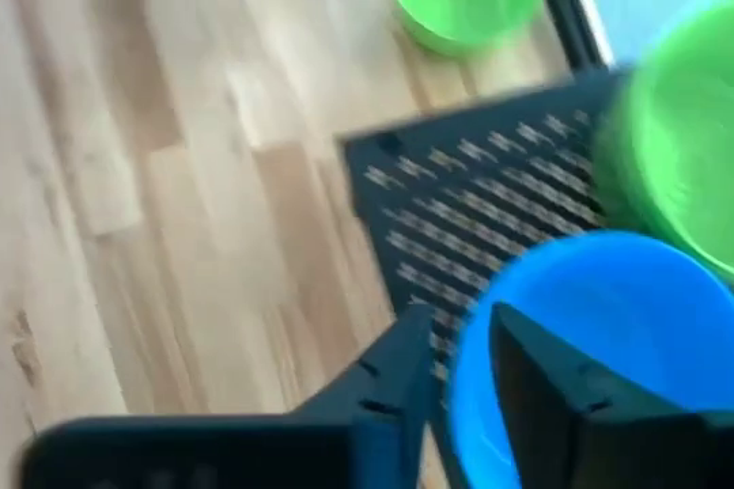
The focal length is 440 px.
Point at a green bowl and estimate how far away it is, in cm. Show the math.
Position in the image: (477, 27)
Opposite edges: (405, 27), (519, 27)
Size in pixels = 519 - 405 = 114 px
Physical size: about 9.0 cm
Distance from the camera = focal length * physical size / size in pixels = 440 * 9.0 / 114 = 34.7 cm
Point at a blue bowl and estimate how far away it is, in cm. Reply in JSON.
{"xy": [620, 294], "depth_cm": 19.3}
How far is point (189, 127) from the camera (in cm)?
33.2
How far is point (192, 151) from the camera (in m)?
0.331
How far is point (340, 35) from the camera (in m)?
0.358
